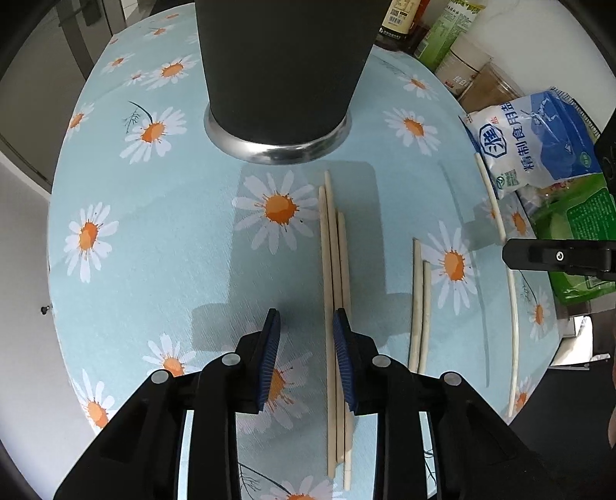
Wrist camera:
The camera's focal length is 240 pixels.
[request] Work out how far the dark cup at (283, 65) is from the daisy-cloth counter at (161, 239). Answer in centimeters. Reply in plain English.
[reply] That's roughly 12.0 centimeters.
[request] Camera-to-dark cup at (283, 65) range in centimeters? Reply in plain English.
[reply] Looks like 8.4 centimeters.
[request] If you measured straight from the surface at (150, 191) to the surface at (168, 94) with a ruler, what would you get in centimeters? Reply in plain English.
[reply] 11.4 centimeters
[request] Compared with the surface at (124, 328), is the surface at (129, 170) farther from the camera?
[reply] Yes
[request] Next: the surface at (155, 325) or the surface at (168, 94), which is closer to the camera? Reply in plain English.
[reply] That would be the surface at (155, 325).
